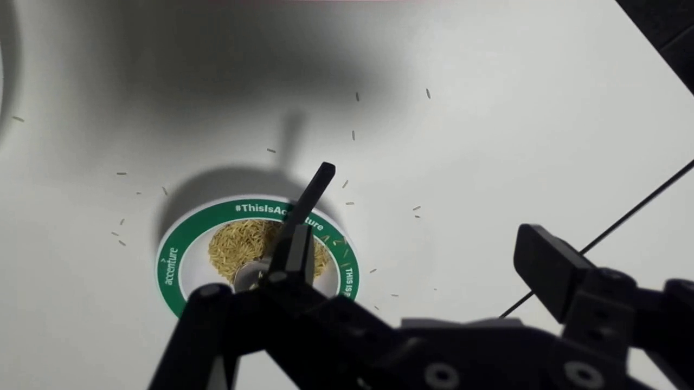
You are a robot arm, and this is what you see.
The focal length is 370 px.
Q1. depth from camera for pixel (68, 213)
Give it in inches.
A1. 12.3

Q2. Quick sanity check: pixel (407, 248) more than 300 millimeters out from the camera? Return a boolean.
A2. True

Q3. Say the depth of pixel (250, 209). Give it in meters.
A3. 0.259

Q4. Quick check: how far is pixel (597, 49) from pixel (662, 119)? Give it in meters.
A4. 0.095

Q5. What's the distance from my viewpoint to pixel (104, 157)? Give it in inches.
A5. 11.5

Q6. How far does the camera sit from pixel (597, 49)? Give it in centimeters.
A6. 27.8

